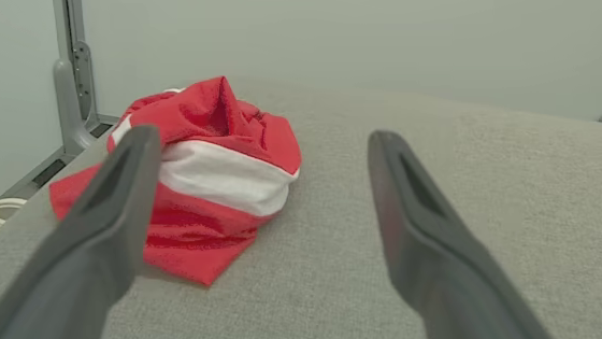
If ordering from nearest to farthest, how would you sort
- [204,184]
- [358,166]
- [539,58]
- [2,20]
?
[204,184]
[358,166]
[2,20]
[539,58]

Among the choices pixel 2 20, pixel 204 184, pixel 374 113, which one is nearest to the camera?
pixel 204 184

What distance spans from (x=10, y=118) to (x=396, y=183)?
2.817ft

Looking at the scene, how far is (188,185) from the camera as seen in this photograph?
0.306m

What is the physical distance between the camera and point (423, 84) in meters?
0.940

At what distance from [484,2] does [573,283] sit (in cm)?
63.7

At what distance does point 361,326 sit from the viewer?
0.296 metres

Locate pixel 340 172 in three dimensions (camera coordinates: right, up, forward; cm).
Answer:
(3.0, -0.2, 41.6)

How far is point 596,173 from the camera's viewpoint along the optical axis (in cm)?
44.3

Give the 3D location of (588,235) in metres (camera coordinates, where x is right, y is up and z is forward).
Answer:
(0.190, -0.042, 0.371)

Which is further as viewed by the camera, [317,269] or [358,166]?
[358,166]

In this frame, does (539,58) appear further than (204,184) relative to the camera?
Yes

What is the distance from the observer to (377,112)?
1.702ft

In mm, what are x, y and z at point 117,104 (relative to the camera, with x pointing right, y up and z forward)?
(-384, 135, 1061)

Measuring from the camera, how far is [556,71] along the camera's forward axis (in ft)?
2.930

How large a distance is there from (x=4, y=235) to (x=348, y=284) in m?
0.239

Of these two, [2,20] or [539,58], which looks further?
[539,58]

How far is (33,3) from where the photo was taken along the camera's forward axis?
791 millimetres

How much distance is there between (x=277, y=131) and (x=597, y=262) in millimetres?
220

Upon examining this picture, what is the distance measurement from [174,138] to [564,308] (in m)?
0.242

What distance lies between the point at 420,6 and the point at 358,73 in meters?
0.156

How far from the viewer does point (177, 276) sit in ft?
1.031

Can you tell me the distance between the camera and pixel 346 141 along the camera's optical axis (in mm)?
461
